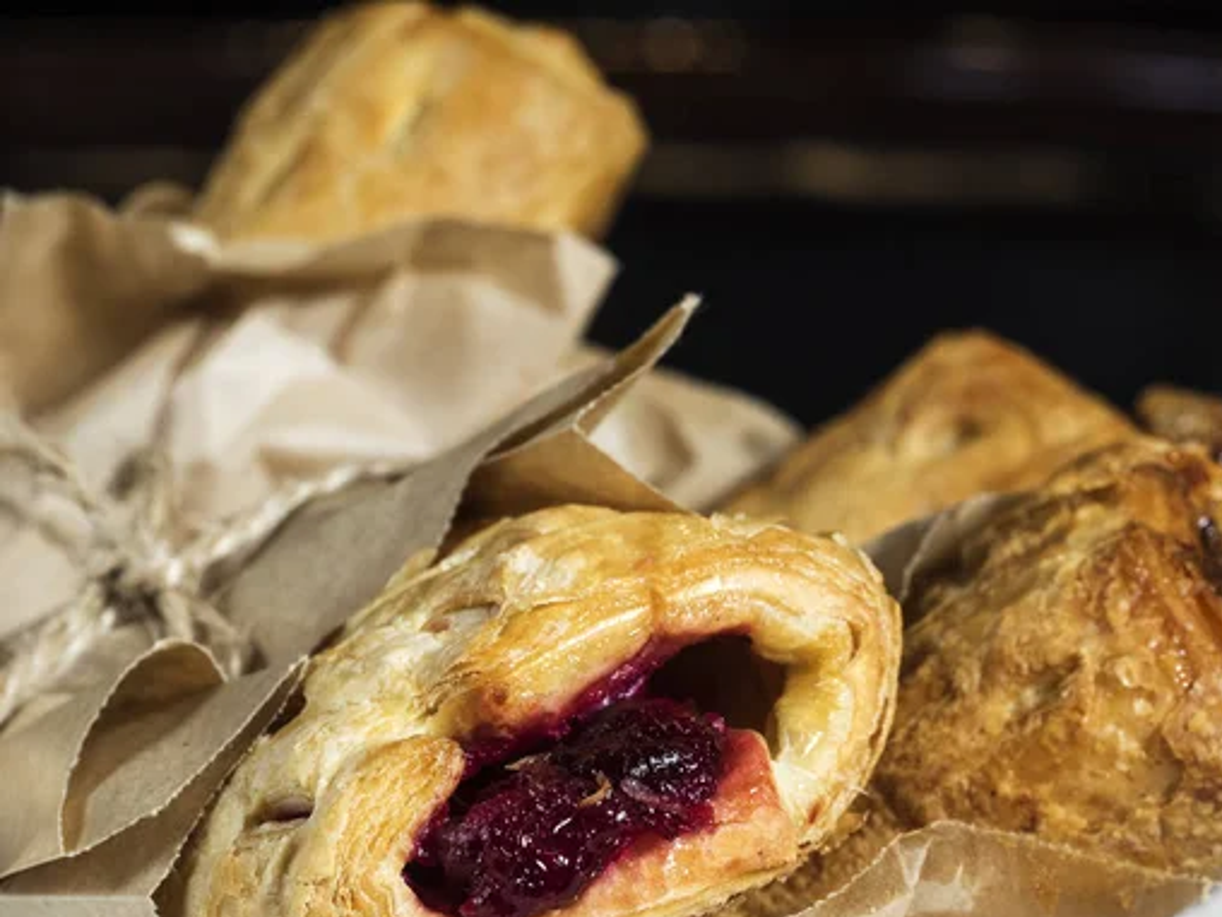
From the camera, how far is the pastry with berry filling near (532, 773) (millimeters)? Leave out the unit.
276
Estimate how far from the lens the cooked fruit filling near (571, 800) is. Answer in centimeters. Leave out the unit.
27.3
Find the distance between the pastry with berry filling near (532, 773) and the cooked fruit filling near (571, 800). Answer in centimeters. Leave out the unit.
0.6
